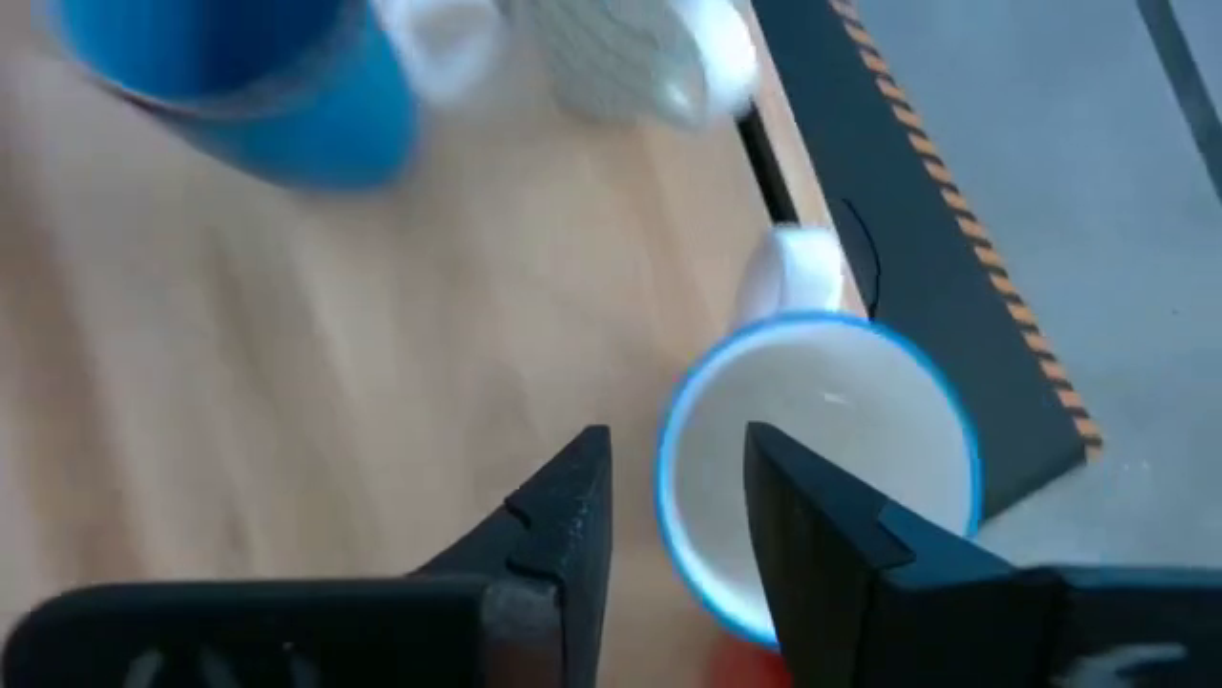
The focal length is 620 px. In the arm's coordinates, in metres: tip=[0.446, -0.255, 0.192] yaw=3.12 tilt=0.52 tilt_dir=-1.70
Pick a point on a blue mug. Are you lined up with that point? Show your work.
Blue mug: pixel (319, 136)
Where the gripper would land: (656, 447)
Error right in the picture ≈ -0.096 m
Error up in the picture ≈ 0.089 m
Picture right, in the arm's axes = (cos(yaw), sin(yaw)) = (cos(3.12), sin(3.12)) = (-1.000, 0.022)
Picture up, in the arm's axes = (-sin(yaw), cos(yaw)) = (-0.022, -1.000)
Move = error right * picture right + error up * picture up = -0.096 * (-1.000, 0.022) + 0.089 * (-0.022, -1.000) = (0.094, -0.091) m
New position = tip + move = (0.446, -0.255) + (0.094, -0.091) = (0.540, -0.346) m
Distance to move = sqrt(0.094^2 + (-0.091)^2) = 0.131 m
Lined up (within 0.02 m)? 0.131 >= 0.02, so no
